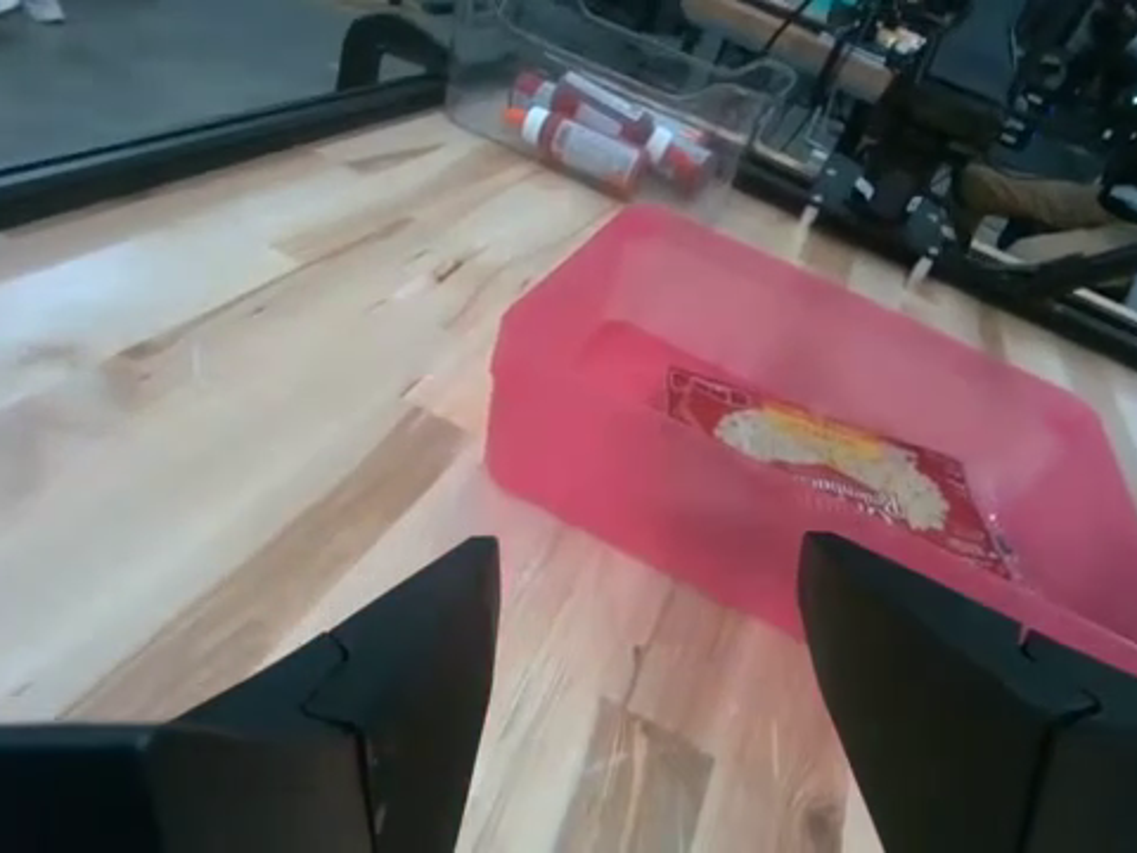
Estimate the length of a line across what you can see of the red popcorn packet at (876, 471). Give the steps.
True size: about 17.0 cm
Edge pixels: (669, 376), (992, 524)
Size in pixels = sqrt((992 - 669)^2 + (524 - 376)^2) = 355 px
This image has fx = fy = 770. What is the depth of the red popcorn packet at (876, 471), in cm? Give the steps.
Depth = focal length * true size / size in pixels = 770 * 17.0 / 355 = 36.9 cm
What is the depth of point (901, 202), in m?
0.666
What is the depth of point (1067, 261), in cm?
63.7
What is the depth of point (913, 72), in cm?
59.3
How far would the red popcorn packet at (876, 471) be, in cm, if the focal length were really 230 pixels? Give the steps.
Depth = focal length * true size / size in pixels = 230 * 17.0 / 355 = 11.0 cm
